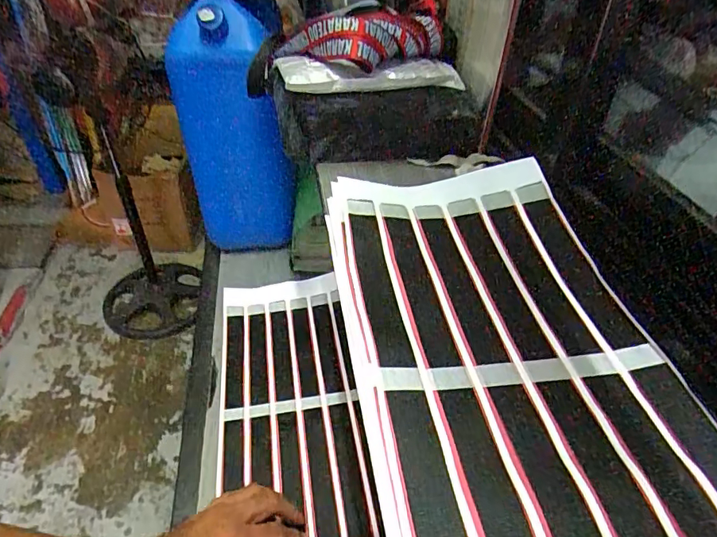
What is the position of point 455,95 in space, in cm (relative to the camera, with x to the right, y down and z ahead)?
(11.7, -20.8, 58.1)

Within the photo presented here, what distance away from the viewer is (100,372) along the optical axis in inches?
66.06

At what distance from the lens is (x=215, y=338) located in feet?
2.484

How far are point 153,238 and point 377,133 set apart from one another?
1.970 metres

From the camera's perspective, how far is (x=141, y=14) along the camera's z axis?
7.176 ft

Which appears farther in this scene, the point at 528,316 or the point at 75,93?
the point at 75,93

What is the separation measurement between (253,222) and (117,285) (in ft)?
4.435

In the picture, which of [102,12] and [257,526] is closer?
[257,526]

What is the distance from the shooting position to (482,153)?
57.7 centimetres

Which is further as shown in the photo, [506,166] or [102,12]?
[102,12]

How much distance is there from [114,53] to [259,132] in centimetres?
197.6

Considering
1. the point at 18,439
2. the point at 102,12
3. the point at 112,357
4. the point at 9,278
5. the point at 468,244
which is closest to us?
the point at 468,244

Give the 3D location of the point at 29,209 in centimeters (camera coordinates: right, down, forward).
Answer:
(-160.2, -28.9, 235.7)

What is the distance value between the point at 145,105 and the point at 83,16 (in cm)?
43.9

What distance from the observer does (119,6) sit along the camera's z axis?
7.365 feet

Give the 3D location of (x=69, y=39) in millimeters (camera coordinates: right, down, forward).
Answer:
(-1366, -1084, 2286)

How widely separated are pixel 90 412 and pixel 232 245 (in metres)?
0.980

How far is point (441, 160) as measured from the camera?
1.982 ft

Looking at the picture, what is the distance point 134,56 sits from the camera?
218.7cm

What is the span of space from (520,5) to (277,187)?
1.421 feet

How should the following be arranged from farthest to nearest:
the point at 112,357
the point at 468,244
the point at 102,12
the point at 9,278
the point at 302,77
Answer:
the point at 102,12 → the point at 9,278 → the point at 112,357 → the point at 302,77 → the point at 468,244

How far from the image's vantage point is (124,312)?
190.2 cm

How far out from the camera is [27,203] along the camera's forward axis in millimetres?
2373
